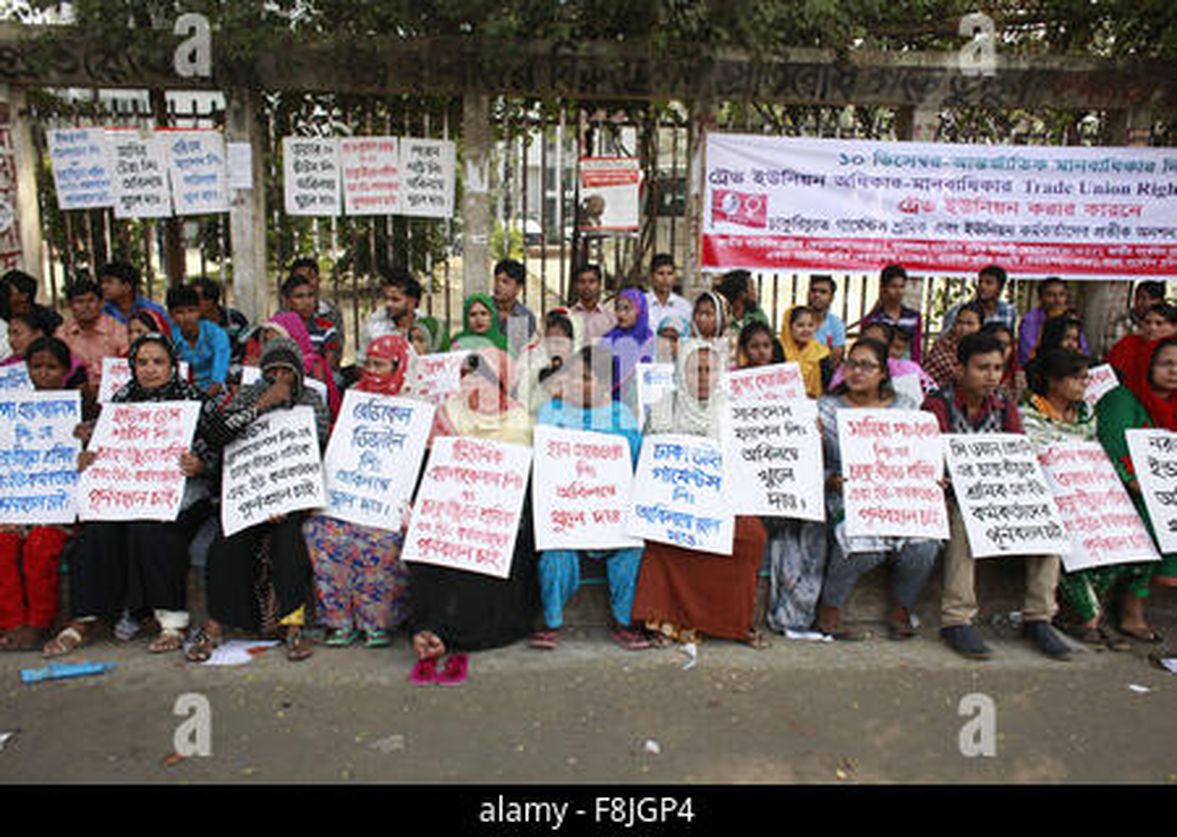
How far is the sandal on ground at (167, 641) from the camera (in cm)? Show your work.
Edge pixels: (150, 641), (185, 641)
Actual size ≈ 16.0 cm
Apparent size = 185 - 150 = 35 px
Focal length ≈ 870 px
Depth = focal length × actual size / apparent size = 870 × 16.0 / 35 = 397.7 cm
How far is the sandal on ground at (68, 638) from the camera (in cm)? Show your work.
Edge pixels: (43, 650), (94, 626)
Actual size ≈ 25.9 cm
Apparent size = √((94 - 43)² + (650 - 626)²) = 56 px
Depth = focal length × actual size / apparent size = 870 × 25.9 / 56 = 402.4 cm
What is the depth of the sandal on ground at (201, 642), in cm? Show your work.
Edge pixels: (185, 644), (221, 644)
Actual size ≈ 16.4 cm
Apparent size = 221 - 185 = 36 px
Depth = focal length × actual size / apparent size = 870 × 16.4 / 36 = 396.3 cm
